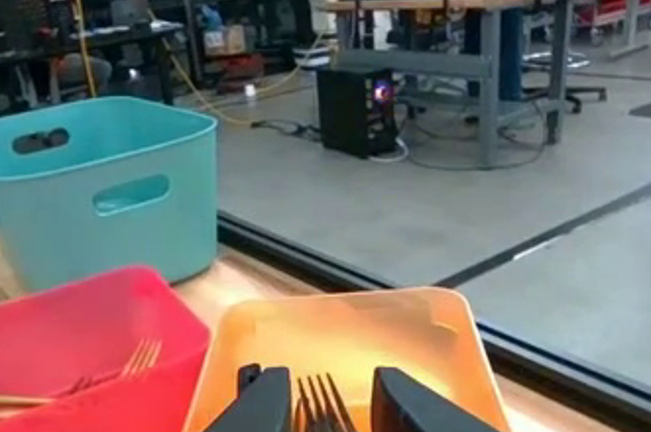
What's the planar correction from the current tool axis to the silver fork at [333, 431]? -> Right by 1.2 cm, down by 11.1 cm
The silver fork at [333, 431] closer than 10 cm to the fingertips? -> Nope
